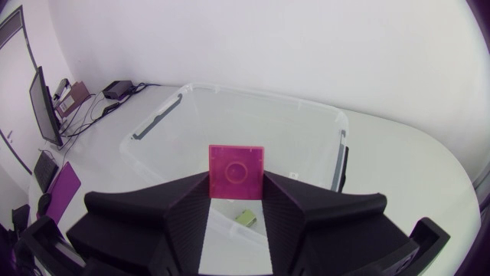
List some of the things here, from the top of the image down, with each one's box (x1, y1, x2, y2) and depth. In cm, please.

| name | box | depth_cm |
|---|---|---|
| black power adapter | [103, 80, 133, 100] | 74.7 |
| clear plastic bin | [120, 84, 348, 251] | 29.4 |
| green block | [235, 209, 256, 227] | 25.9 |

